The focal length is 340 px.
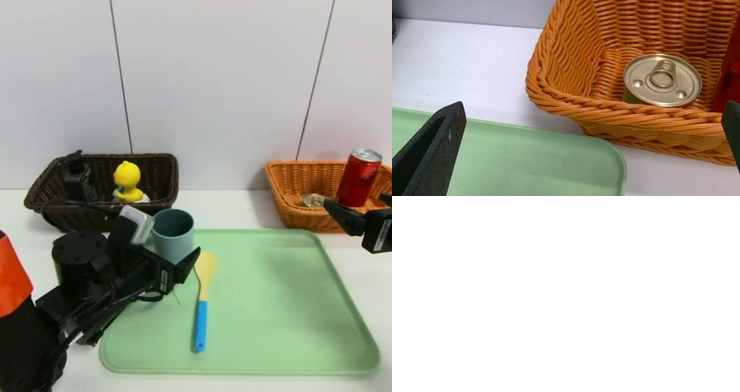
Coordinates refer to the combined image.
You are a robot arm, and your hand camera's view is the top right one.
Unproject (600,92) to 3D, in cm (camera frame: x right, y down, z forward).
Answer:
(3.4, -0.5, 33.9)

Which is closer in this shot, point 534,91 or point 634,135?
point 534,91

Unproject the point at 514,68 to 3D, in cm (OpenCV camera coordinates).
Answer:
(-5.9, -3.3, 39.2)

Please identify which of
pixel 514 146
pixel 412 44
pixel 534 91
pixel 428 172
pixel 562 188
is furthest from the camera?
pixel 412 44

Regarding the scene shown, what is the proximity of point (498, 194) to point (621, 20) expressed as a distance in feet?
0.726

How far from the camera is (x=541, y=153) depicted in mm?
302

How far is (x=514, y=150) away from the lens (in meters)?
0.307

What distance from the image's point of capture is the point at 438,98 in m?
0.367

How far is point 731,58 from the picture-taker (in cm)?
26.9

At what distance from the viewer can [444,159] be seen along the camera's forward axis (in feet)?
0.335

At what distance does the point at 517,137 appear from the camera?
0.316m

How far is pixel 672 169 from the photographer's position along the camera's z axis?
28.7 centimetres

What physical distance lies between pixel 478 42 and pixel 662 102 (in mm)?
255

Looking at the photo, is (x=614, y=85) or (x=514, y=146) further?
(x=614, y=85)

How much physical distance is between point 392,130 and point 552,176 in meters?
0.176

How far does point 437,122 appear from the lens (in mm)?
109

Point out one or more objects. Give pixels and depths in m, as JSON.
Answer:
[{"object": "tin", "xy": [662, 80], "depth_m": 0.293}]

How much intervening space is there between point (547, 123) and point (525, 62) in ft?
0.316
